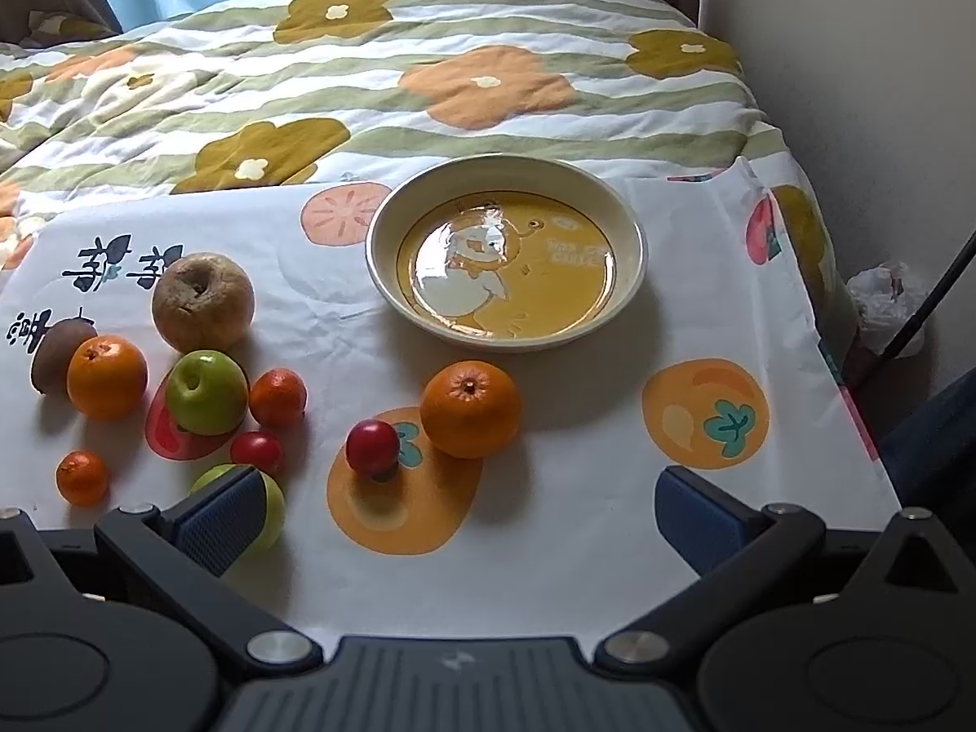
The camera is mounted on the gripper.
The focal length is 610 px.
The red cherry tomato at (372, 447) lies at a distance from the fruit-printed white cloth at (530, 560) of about 10.9 cm.
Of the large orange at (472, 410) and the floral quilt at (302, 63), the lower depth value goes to the large orange.
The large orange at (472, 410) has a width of 5.8 cm.
